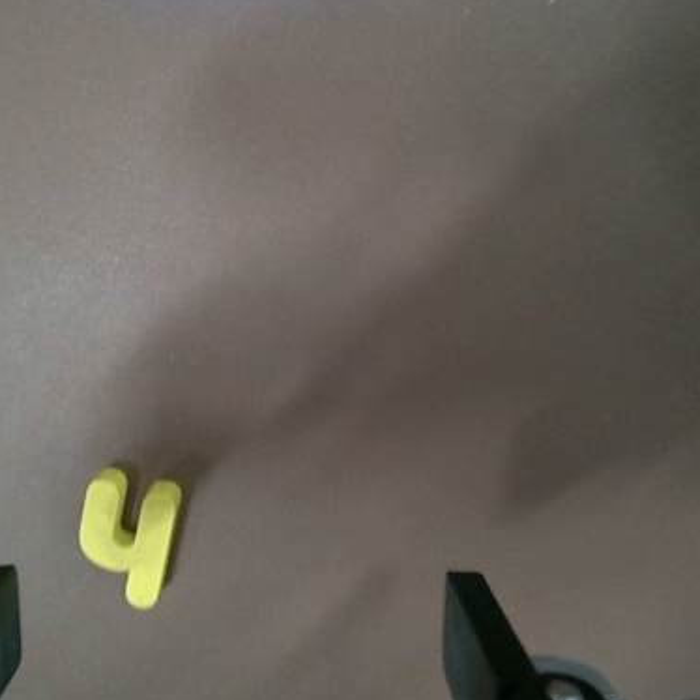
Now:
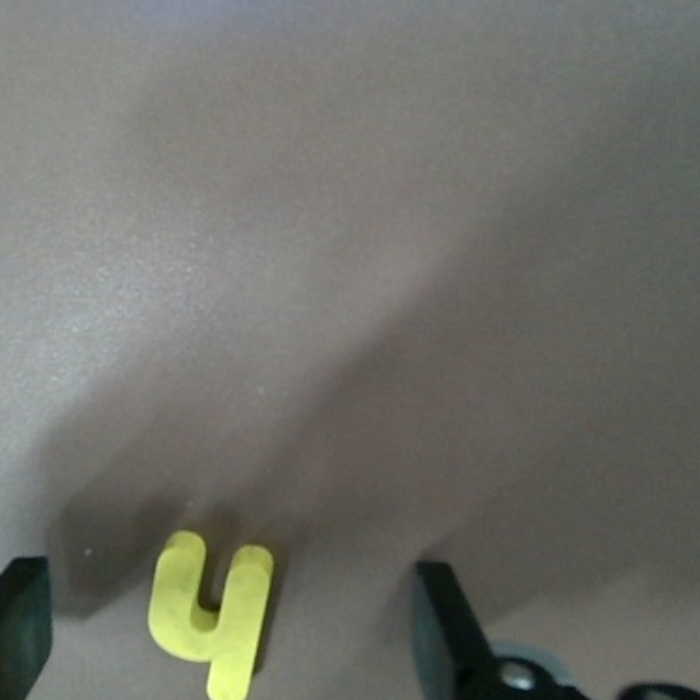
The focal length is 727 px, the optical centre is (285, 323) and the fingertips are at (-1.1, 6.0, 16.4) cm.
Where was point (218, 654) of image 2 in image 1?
[134, 565]
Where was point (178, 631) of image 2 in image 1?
[103, 547]
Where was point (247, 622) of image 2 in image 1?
[158, 540]
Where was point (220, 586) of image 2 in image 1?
[137, 511]
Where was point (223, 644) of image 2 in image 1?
[139, 557]
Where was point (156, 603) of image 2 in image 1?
[85, 523]
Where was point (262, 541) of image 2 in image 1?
[172, 476]
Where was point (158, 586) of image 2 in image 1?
[87, 510]
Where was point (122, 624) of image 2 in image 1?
[58, 539]
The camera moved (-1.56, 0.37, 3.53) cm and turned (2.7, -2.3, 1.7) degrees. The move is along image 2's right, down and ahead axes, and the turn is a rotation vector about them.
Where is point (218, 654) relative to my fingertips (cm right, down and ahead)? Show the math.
Same point in image 1: (134, 565)
Lens distortion: small
With the camera's turn undone = (134, 565) rotated by (-2.7, 2.3, -1.7) degrees = (170, 606)
Parallax in x = 170 - 218 = -48 px
Pixels from centre = 170 - 285 = -115 px
Depth = (focal length * move right - pixels from centre * move ahead) / parallax = (727 * (-1.56) - (-115) * 3.53) / (-48) = (-1134.12 - (-405.95)) / (-48) = -728.17 / (-48) = 15.2 cm
Right of the camera = (x - centre x) * depth / focal length = (218 - 285) * 15.2 / 727 = -1.4 cm
Down from the camera = (y - centre y) * depth / focal length = (654 - 323) * 15.2 / 727 = 6.9 cm
Offset = (right, down, depth) - fingertips = (-1.4, 6.9, 15.2) - (-1.1, 6.0, 16.4) = (-0.3, 0.9, -1.2) cm
Between the fingers? yes
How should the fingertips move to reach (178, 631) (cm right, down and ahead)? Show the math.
Same point in image 1: (103, 547)
Lens distortion: small
With the camera's turn undone = (103, 547) rotated by (-2.7, 2.3, -1.7) degrees = (138, 588)
Parallax in y = 588 - 631 = -43 px
Pixels from centre = 588 - 323 = 265 px
Depth = (focal length * move down - pixels from centre * move ahead) / parallax = (727 * 0.37 - 265 * 3.53) / (-43) = (268.99 - 935.45) / (-43) = -666.46 / (-43) = 15.5 cm
Right of the camera = (x - centre x) * depth / focal length = (178 - 285) * 15.5 / 727 = -2.3 cm
Down from the camera = (y - centre y) * depth / focal length = (631 - 323) * 15.5 / 727 = 6.6 cm
Offset = (right, down, depth) - fingertips = (-2.3, 6.6, 15.5) - (-1.1, 6.0, 16.4) = (-1.2, 0.6, -0.9) cm
Between the fingers? yes
